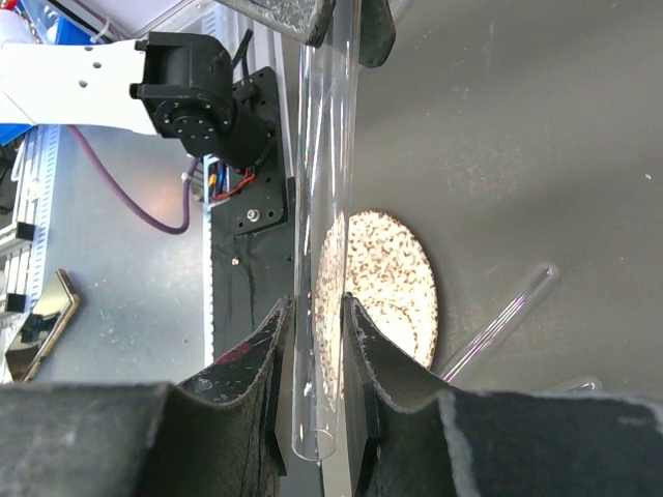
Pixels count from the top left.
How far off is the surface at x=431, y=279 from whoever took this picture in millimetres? 323
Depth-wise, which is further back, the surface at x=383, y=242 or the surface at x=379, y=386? surface at x=383, y=242
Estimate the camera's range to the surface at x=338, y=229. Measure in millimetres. 134
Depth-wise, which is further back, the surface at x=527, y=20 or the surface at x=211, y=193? surface at x=211, y=193
